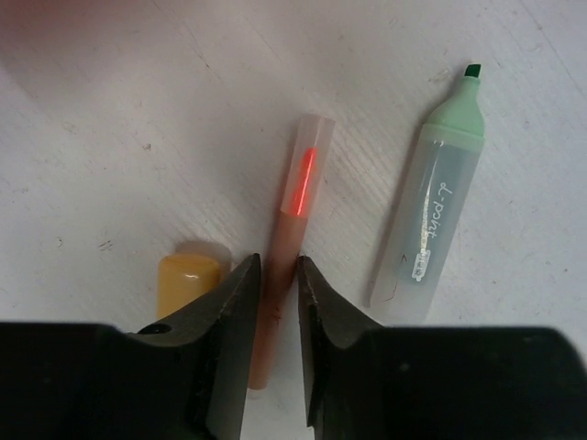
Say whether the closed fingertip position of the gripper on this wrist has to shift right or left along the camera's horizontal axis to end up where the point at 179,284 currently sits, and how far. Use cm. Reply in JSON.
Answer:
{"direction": "left", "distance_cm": 3.7}

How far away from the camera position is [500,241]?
0.150m

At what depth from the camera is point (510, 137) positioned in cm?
14.3

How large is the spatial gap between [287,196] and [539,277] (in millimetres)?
113

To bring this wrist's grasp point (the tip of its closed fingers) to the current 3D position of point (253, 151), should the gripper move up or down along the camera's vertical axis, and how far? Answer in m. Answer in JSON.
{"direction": "up", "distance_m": 0.046}

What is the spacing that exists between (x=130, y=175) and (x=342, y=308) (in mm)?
103

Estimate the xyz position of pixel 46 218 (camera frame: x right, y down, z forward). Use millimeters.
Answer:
(-102, -3, 147)

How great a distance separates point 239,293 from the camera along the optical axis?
0.347 ft

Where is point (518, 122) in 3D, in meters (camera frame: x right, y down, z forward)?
(0.090, -0.041, 0.142)

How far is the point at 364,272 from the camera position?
0.151 metres

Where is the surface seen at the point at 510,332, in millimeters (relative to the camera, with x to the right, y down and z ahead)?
(21, 10, 34)

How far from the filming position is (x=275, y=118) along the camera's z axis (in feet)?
0.462

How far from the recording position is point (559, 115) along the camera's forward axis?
5.56 inches

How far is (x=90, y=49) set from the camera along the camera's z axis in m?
0.136

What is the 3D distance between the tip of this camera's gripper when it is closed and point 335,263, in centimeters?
2.4

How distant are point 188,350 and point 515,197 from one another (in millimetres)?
143

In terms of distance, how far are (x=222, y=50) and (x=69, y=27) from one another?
5.9 centimetres

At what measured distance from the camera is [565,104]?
0.461 feet

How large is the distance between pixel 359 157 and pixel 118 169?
9.7 centimetres

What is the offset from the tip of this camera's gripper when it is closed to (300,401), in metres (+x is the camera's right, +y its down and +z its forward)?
(0.009, 0.063, 0.012)

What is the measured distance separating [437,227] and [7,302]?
181mm

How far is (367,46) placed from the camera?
0.136 m
